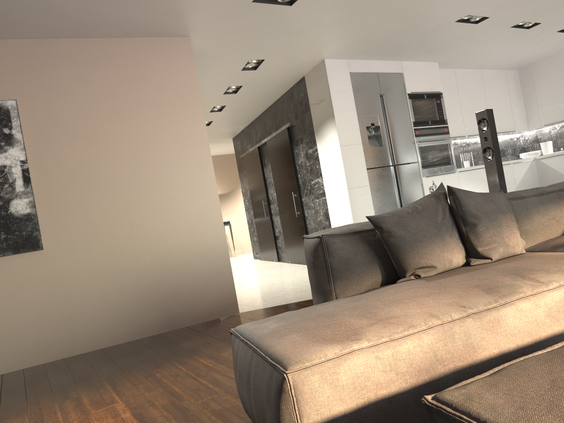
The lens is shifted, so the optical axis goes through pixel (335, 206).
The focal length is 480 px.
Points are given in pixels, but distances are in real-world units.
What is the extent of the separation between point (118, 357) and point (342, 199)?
309 centimetres

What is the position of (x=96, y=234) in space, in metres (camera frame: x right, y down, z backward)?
(-1.92, 0.22, -3.90)

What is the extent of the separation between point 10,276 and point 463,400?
12.5 feet

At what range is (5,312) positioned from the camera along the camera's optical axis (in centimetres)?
361

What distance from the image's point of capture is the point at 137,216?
4031mm

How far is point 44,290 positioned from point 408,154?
168 inches

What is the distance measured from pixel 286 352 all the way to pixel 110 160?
3.15 metres

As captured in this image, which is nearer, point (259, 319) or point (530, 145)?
point (259, 319)

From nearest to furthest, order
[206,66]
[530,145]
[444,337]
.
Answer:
[444,337]
[206,66]
[530,145]

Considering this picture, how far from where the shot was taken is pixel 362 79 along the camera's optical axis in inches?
234

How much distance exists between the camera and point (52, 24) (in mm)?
3625

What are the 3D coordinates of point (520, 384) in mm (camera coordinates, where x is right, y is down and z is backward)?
(356, 341, -931)

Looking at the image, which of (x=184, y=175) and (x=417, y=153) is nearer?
(x=184, y=175)

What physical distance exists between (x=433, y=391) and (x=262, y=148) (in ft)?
23.3

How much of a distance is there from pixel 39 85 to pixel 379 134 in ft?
12.0

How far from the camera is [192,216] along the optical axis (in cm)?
421

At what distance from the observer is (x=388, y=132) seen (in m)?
6.13

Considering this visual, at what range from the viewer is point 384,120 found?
6127mm

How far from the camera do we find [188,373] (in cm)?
276

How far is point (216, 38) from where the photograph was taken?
4.45 metres

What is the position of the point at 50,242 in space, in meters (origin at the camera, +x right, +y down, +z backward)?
(-2.21, 0.28, -3.76)

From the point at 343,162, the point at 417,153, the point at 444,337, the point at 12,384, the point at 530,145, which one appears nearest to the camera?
the point at 444,337

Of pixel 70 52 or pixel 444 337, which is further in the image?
pixel 70 52
